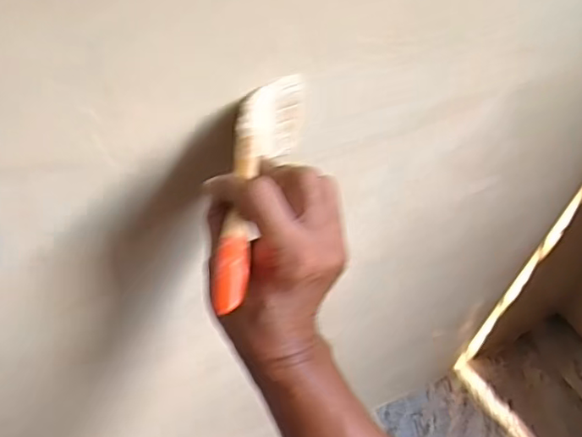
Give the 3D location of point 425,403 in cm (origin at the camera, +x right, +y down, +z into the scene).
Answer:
(23.5, 32.2, 102.1)

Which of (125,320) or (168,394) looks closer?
(125,320)

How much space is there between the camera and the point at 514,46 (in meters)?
0.54

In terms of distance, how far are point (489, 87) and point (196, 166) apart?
0.968 feet

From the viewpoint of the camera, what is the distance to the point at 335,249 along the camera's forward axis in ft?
1.15

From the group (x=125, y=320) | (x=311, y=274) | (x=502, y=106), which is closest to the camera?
(x=311, y=274)

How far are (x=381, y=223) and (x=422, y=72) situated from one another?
7.09 inches

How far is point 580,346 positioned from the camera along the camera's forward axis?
108.2cm

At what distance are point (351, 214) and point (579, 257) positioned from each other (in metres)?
0.88

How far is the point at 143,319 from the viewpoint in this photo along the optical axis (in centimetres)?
53.9

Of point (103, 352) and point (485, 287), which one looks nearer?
point (103, 352)

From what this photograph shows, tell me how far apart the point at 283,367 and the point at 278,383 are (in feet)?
0.03

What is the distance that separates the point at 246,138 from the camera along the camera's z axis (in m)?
0.39

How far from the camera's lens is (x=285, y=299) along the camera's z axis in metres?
0.35

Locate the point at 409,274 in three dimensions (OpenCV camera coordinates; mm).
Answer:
(150, 71, 743)

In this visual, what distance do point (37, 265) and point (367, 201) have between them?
305mm

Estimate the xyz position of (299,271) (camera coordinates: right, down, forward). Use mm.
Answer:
(5, 30, 338)

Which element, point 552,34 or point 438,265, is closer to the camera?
point 552,34

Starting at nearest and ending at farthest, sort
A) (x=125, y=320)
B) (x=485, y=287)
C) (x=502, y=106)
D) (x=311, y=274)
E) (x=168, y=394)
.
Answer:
1. (x=311, y=274)
2. (x=125, y=320)
3. (x=502, y=106)
4. (x=168, y=394)
5. (x=485, y=287)

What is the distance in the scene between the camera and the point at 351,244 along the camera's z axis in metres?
0.63

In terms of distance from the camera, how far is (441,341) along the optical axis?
0.97 metres

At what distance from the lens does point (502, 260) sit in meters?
0.87

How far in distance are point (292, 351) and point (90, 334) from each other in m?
0.23
